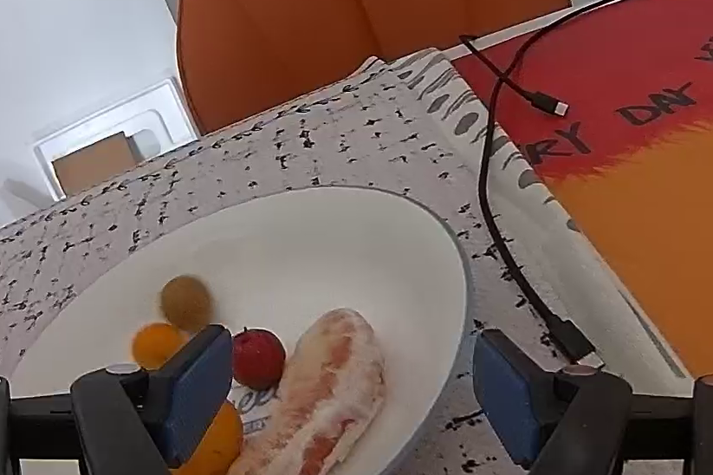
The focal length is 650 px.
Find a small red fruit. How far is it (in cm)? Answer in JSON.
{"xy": [261, 354], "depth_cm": 24.4}
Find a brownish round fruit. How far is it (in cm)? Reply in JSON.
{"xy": [184, 299], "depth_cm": 28.5}
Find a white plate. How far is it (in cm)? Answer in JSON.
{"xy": [280, 260], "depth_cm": 30.4}
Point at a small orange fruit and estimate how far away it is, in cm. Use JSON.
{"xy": [217, 452], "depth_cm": 20.4}
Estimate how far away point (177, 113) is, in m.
1.765
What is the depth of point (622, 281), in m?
0.245
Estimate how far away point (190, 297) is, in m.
0.286
